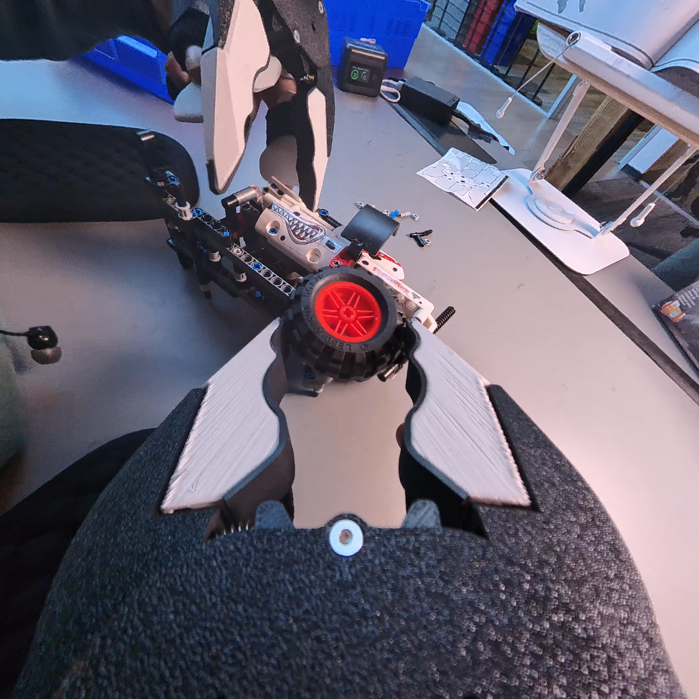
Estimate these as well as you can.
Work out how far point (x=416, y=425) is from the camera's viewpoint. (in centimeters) 7.9 cm
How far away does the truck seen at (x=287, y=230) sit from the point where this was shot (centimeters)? 17.4 cm
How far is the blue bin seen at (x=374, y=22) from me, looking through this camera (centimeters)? 54.9 cm
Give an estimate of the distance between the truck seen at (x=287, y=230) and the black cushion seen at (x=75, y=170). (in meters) 0.229 m
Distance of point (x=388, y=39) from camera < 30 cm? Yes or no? no
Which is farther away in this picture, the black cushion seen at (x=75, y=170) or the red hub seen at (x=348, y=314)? the black cushion
